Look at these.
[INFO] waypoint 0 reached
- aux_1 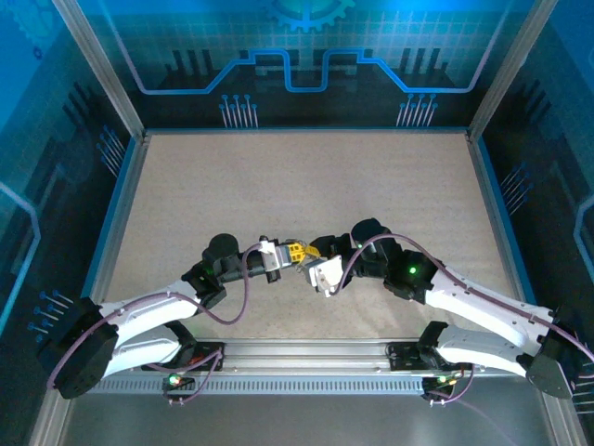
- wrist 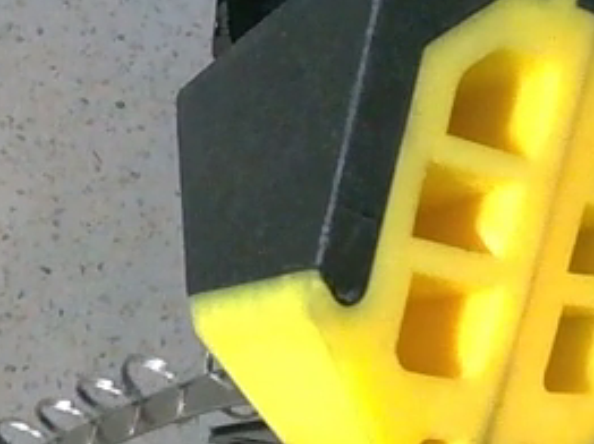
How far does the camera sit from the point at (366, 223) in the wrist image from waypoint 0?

8.4 centimetres

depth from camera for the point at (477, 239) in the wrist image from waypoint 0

9.4 centimetres

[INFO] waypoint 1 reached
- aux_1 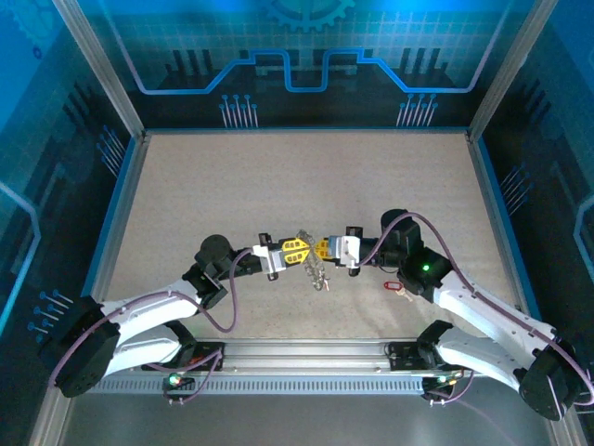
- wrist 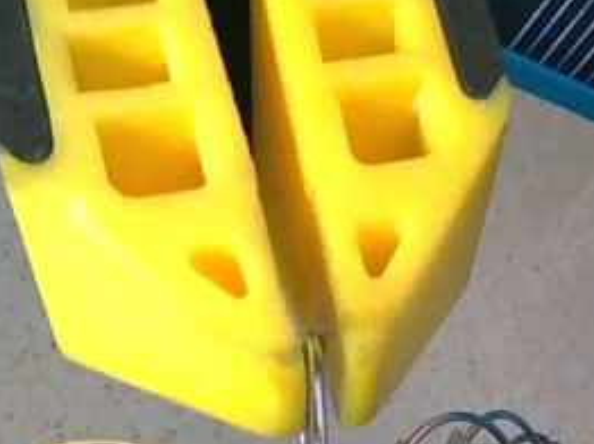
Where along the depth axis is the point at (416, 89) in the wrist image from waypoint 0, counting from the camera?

8.4 centimetres

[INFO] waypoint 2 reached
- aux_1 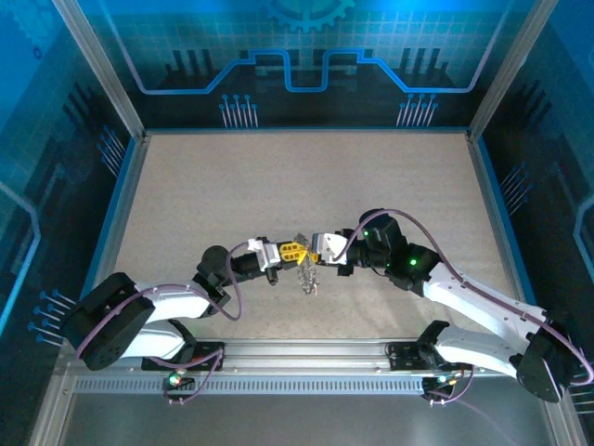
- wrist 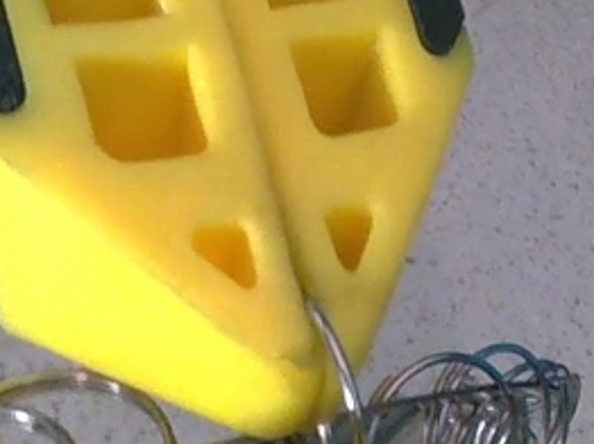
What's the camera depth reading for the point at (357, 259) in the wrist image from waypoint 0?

8.4 centimetres

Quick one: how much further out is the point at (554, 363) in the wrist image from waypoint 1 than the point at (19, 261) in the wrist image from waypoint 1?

13.8 centimetres

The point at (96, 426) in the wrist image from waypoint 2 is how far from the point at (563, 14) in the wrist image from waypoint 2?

37.9 centimetres

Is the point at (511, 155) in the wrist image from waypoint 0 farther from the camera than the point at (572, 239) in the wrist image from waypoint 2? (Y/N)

N

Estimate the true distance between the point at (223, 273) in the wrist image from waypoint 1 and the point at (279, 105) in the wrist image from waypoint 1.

2.3 centimetres

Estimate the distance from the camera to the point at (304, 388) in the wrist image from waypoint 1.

9.0 centimetres

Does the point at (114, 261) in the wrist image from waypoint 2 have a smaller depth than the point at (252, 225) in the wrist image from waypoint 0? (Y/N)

Y

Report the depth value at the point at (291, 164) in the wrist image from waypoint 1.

10.2 centimetres

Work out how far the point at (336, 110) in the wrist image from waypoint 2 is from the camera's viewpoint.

9.2 centimetres

